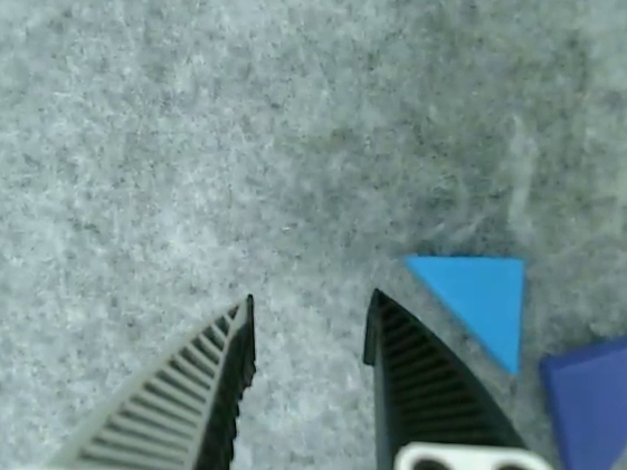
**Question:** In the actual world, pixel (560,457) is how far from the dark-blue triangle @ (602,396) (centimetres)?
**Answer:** 2.8

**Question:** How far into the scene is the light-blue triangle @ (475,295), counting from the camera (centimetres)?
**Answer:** 14.1

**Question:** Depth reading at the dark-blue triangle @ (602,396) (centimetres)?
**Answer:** 14.5

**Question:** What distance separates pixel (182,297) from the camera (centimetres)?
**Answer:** 14.6

